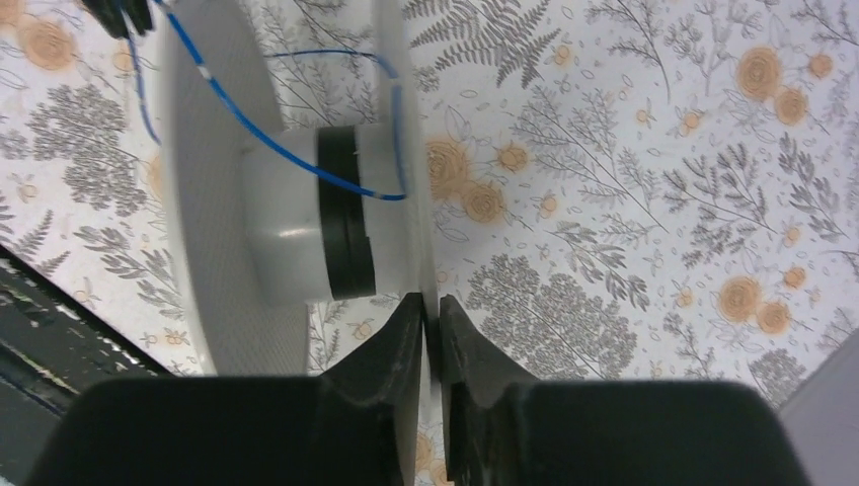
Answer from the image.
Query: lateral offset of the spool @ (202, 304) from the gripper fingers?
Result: 2.6 inches left
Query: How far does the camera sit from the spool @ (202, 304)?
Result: 5.0 inches
